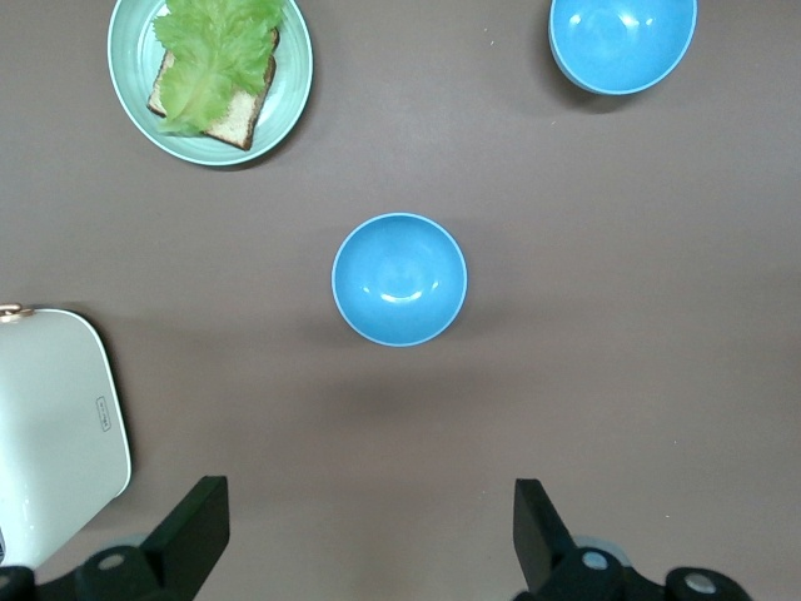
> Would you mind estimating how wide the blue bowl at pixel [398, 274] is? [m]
0.135 m.
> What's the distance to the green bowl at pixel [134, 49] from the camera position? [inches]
19.0 in.
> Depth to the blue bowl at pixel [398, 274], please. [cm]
52.2 cm.
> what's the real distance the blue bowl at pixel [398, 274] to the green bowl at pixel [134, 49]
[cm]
35.0 cm.
